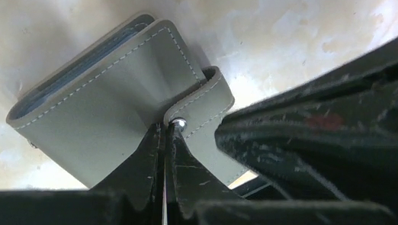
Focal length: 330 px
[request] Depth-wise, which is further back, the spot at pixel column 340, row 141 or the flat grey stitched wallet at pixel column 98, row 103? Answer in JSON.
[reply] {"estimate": "flat grey stitched wallet at pixel column 98, row 103"}
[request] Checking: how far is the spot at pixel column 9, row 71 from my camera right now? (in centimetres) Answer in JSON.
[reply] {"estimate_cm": 12.8}
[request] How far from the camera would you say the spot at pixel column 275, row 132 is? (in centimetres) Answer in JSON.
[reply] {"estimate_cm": 10.1}
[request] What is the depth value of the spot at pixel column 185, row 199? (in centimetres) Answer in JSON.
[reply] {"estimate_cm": 7.2}
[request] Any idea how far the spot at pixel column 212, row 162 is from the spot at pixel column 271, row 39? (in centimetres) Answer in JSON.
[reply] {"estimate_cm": 7.0}
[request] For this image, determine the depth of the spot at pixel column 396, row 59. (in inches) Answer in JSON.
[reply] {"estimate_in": 3.1}
